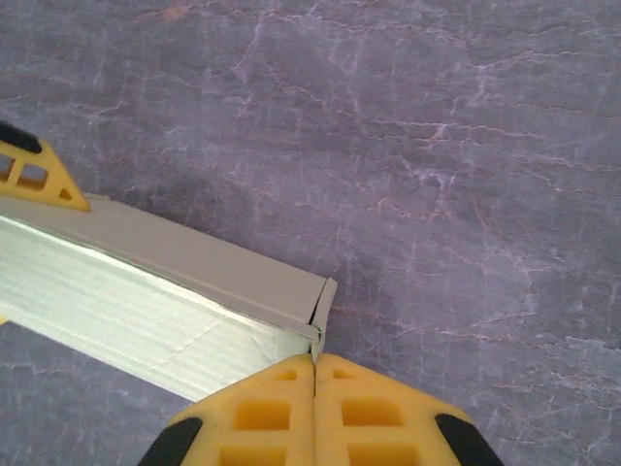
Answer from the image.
How much distance separates the camera from the paper box at pixel x=194, y=282 (cm)? Tell me briefly. Answer: Roughly 12.5 centimetres.
Guess how far the spot at pixel x=260, y=299 is from the lens. In cm, please. Tell me briefly. Answer: 13.2 centimetres from the camera.
how far away is the spot at pixel x=555, y=203 from the camera in this shot
In cm, please. Tell me briefly. Answer: Estimated at 21.9 centimetres.
What's the camera depth reading for the spot at pixel x=220, y=33 (cm)? Tell me briefly. Answer: Roughly 25.3 centimetres from the viewpoint.
